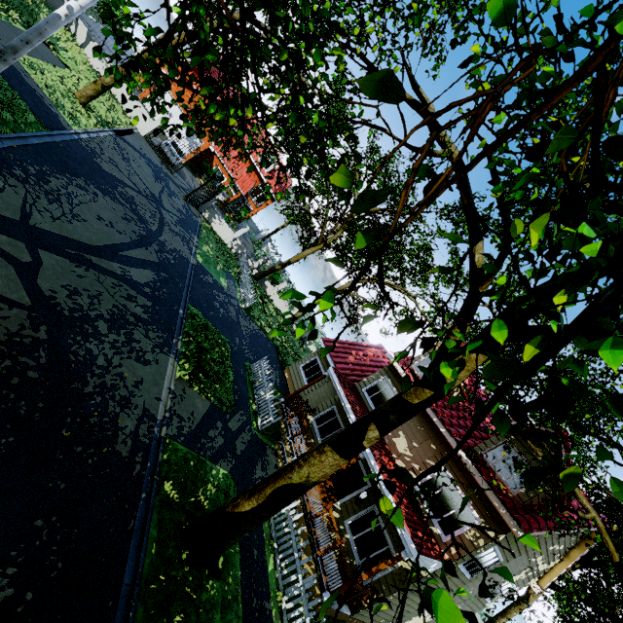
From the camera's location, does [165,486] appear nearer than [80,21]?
Yes

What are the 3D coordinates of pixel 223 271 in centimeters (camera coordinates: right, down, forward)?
(-612, -281, 2166)

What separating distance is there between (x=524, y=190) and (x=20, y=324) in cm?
851

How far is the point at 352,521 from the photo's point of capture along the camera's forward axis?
38.8 feet

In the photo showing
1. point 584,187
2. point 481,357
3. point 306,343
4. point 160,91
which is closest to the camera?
point 160,91

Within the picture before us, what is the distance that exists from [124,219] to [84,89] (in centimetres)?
759

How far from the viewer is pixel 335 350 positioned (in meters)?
19.9

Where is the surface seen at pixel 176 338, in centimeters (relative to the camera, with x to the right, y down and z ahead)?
(-472, 94, 1090)

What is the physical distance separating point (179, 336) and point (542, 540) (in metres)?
14.7

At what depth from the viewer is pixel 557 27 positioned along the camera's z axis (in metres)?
3.80

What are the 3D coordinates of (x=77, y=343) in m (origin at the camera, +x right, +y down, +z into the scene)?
(-5.11, 0.69, 6.80)

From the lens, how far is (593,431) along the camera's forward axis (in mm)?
9766

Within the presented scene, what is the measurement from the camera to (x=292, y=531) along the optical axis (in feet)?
29.5

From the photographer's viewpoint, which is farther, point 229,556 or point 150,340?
point 150,340

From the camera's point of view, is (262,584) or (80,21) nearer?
(262,584)

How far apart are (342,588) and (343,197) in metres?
10.6

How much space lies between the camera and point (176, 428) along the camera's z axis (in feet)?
26.9

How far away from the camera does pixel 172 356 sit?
10.0 metres

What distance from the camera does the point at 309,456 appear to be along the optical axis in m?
6.81

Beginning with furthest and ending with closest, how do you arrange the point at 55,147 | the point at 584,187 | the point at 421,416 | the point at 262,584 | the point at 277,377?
1. the point at 277,377
2. the point at 421,416
3. the point at 55,147
4. the point at 584,187
5. the point at 262,584

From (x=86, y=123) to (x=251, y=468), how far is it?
16.4 meters

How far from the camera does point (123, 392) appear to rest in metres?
7.23

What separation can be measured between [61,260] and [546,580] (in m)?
21.8
